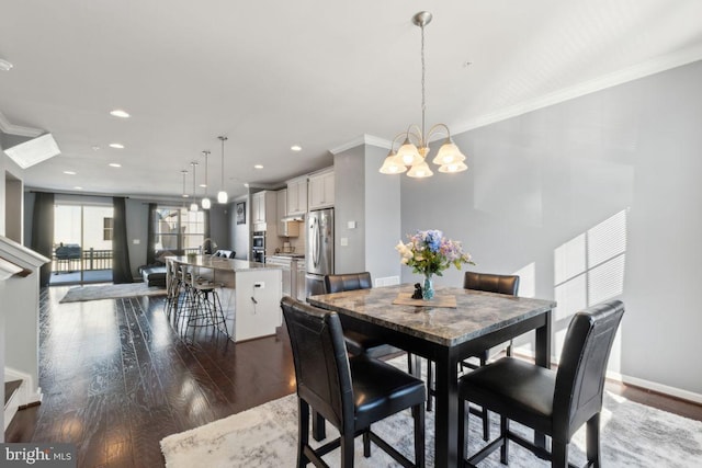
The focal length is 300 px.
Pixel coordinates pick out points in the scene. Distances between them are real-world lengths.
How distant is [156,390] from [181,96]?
268 centimetres

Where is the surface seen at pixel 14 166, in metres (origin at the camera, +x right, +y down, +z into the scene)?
(-4.26, -0.86, 3.82)

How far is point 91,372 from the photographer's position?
2861mm

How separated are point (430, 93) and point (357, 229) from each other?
198 cm

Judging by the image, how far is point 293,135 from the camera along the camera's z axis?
4.06 m

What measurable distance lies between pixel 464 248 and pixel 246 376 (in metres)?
2.78

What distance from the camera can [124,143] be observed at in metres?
4.34

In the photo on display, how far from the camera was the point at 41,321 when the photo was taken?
458 cm

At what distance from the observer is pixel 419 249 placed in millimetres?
1889

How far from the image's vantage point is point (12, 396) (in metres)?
2.07

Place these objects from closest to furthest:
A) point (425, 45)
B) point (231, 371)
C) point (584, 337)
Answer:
point (584, 337)
point (425, 45)
point (231, 371)

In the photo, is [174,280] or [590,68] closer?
[590,68]

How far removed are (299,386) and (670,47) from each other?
11.5 feet

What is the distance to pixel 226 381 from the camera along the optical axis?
2678 millimetres

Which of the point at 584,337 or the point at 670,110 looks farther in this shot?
the point at 670,110

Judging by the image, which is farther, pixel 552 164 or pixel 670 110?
pixel 552 164

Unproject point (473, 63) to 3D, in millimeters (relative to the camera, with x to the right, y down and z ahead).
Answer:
(979, -1370, 2416)

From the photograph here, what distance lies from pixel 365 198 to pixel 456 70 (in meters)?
1.94

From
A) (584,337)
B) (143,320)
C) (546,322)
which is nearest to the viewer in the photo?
(584,337)

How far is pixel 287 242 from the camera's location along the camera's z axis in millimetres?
7395

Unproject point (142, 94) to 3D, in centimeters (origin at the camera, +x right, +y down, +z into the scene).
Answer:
(-201, -134, 290)

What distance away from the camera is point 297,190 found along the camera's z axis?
6301mm

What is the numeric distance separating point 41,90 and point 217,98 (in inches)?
61.3
